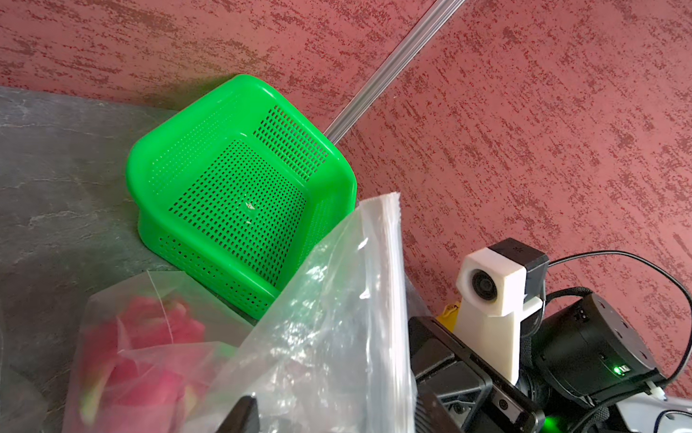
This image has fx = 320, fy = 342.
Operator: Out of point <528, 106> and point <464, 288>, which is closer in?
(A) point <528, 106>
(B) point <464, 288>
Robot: B
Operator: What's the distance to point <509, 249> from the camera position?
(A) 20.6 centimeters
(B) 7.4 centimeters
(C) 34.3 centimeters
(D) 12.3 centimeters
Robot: A
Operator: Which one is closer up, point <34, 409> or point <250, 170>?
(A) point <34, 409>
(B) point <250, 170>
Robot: A
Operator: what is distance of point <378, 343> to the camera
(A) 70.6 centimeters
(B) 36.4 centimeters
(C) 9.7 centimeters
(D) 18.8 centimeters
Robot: C
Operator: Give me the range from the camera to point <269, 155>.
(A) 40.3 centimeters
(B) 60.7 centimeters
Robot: B
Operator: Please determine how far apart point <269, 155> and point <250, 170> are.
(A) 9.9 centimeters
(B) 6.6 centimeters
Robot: B
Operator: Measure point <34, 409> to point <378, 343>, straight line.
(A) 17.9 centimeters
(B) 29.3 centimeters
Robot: B
